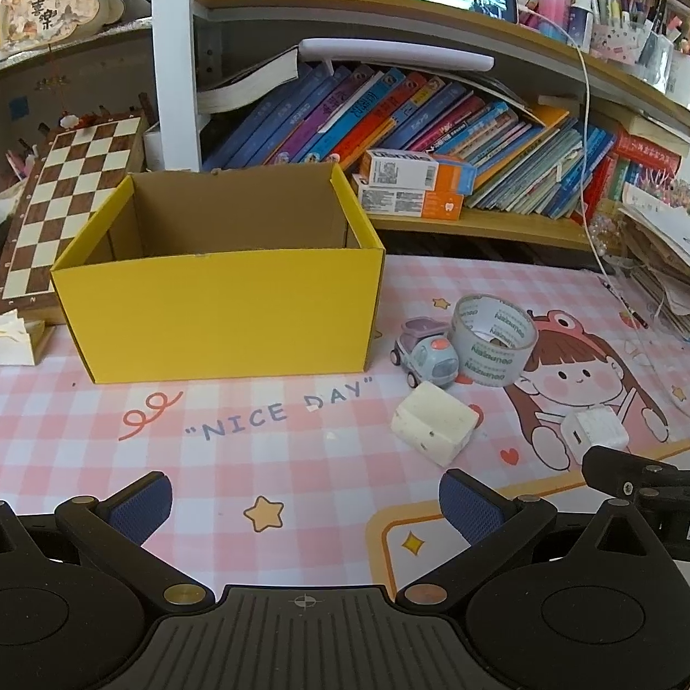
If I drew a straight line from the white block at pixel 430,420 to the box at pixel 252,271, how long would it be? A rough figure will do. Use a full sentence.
A straight line from the white block at pixel 430,420 to the box at pixel 252,271 would be 0.16 meters long.
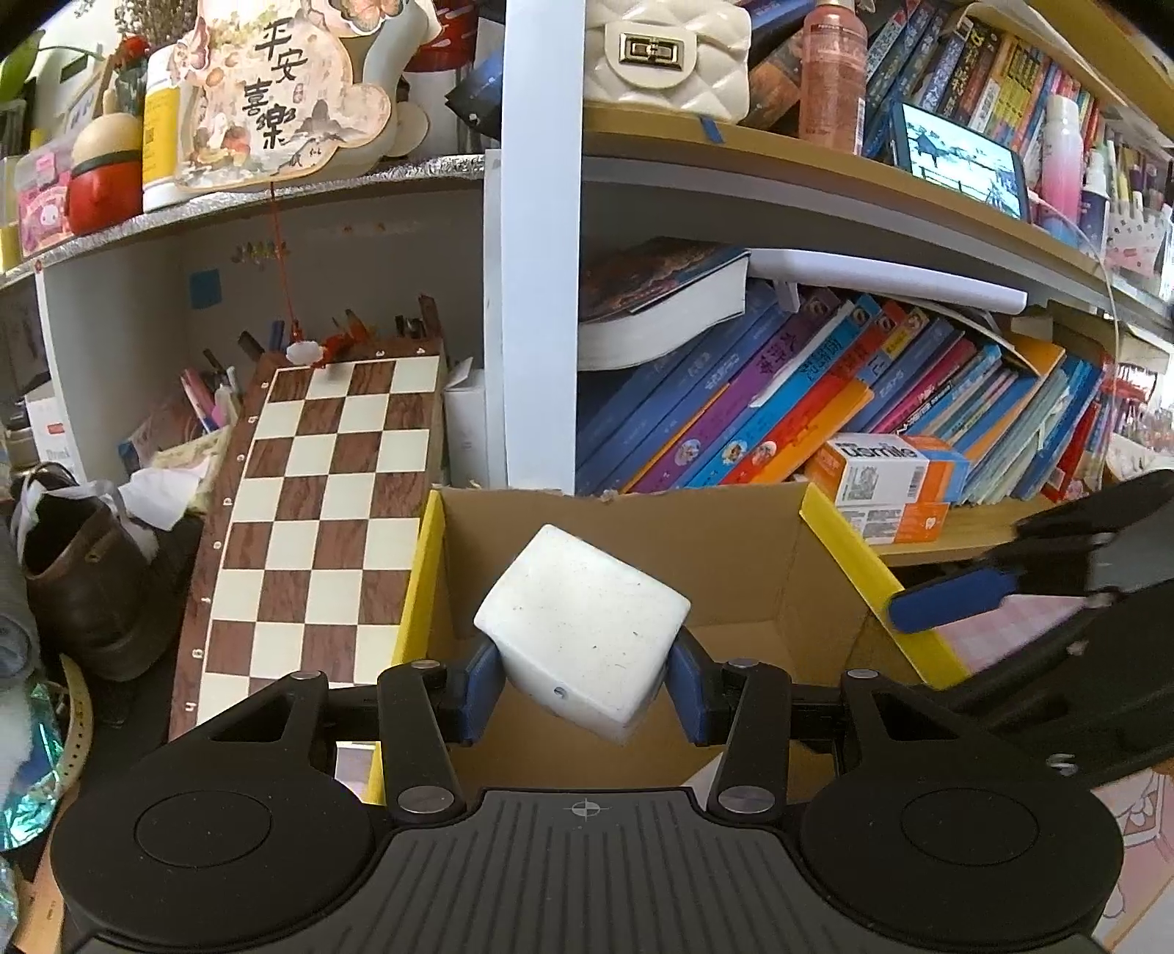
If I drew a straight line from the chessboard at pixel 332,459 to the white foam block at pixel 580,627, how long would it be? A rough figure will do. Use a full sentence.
A straight line from the chessboard at pixel 332,459 to the white foam block at pixel 580,627 would be 0.24 meters long.
